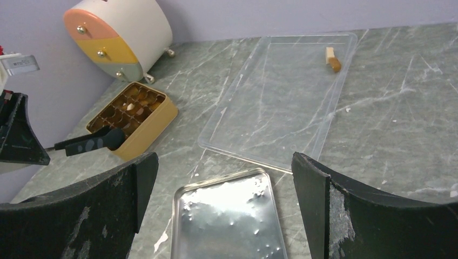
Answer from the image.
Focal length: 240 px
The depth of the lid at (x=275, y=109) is 50 centimeters.
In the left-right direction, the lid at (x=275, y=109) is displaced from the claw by 10 centimeters right.
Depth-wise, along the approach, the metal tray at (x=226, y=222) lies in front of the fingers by 5 centimeters.
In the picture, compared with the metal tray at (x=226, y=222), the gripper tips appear higher.
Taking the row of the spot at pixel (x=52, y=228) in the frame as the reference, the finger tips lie above it.
